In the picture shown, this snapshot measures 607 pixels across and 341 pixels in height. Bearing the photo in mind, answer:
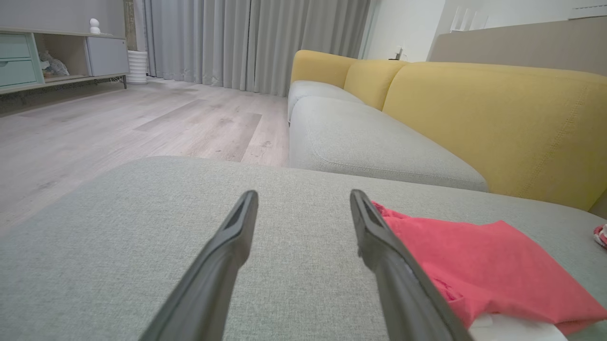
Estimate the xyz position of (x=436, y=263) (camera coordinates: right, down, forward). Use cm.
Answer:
(12.2, 7.6, 20.8)

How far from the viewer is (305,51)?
104.41 inches

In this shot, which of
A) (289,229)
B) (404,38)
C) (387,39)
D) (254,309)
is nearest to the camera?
(254,309)

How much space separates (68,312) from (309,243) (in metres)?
0.20

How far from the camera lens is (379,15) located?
2.76 meters

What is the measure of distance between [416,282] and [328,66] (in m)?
2.91

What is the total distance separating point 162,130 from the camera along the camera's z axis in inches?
59.56

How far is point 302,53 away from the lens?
8.682 feet

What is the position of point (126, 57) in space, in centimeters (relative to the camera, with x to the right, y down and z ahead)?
(-179.4, -126.0, 227.5)

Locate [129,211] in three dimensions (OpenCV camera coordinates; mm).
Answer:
(-198, 36, 260)

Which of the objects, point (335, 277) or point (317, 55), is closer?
point (335, 277)

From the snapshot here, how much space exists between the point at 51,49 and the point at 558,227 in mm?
3106

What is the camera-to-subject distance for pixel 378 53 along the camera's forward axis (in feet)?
8.68

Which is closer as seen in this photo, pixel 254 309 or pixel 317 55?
pixel 254 309

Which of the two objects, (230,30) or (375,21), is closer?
(375,21)

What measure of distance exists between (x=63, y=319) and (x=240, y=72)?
3.75 m

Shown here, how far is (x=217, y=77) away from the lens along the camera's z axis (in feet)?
11.16

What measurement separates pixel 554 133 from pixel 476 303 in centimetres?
69.3

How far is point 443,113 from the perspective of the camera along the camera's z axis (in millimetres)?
988

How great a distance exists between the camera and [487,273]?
0.20 metres

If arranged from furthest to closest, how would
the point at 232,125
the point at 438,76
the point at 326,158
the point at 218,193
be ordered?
1. the point at 232,125
2. the point at 438,76
3. the point at 326,158
4. the point at 218,193

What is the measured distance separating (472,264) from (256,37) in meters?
3.75

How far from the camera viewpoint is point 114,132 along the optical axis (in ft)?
4.43
